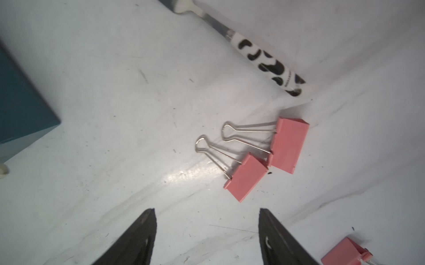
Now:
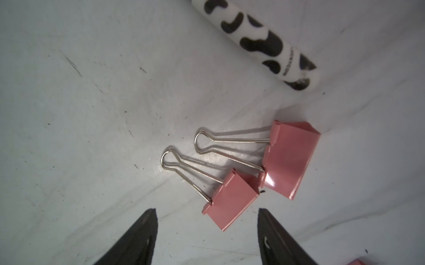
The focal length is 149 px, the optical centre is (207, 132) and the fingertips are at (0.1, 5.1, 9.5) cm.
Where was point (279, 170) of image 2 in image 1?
[283, 153]
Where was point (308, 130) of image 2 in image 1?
[302, 123]
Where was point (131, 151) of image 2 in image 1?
[172, 138]
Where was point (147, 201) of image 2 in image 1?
[178, 181]
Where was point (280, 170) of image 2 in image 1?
[283, 153]
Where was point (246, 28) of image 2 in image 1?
[262, 58]
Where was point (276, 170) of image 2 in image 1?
[280, 153]
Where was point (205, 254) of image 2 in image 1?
[220, 233]
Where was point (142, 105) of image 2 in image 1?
[186, 104]
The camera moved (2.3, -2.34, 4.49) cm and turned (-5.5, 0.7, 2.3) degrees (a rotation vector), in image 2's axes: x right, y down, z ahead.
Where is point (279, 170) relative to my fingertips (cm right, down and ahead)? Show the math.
Match in image 1: (283, 153)
Lens distortion: small
Corrected for the turn = (283, 153) rotated by (5.5, -0.7, -2.3) degrees = (281, 136)
Parallax in y = 136 - 170 = -34 px
Pixels from centre = 136 - 132 = 4 px
Depth = (focal length * move down - pixels from centre * move ahead) / parallax = (149 * (-2.34) - 4 * 4.49) / (-34) = (-348.66 - 17.96) / (-34) = -366.62 / (-34) = 10.8 cm
Right of the camera: about 5.2 cm
Down from the camera: about 2.6 cm
From the fingertips = (right, down, depth) - fingertips = (5.2, 2.6, 10.8) - (0.1, 5.1, 9.5) = (5.1, -2.5, 1.3) cm
Between the fingers? no
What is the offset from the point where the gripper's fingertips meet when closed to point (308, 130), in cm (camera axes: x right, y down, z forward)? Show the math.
Match in image 1: (302, 123)
Lens distortion: small
Corrected for the turn = (302, 123) rotated by (5.5, -0.7, -2.3) degrees = (300, 105)
Parallax in y = 105 - 130 = -25 px
Pixels from centre = 105 - 132 = -27 px
Depth = (focal length * move down - pixels from centre * move ahead) / parallax = (149 * (-2.34) - (-27) * 4.49) / (-25) = (-348.66 - (-121.23)) / (-25) = -227.43 / (-25) = 9.1 cm
Right of the camera = (x - centre x) * depth / focal length = (308 - 207) * 9.1 / 149 = 6.2 cm
Down from the camera = (y - centre y) * depth / focal length = (130 - 132) * 9.1 / 149 = -0.1 cm
From the fingertips = (right, down, depth) - fingertips = (6.2, -0.1, 9.1) - (0.1, 5.1, 9.5) = (6.1, -5.2, -0.4) cm
Between the fingers? no
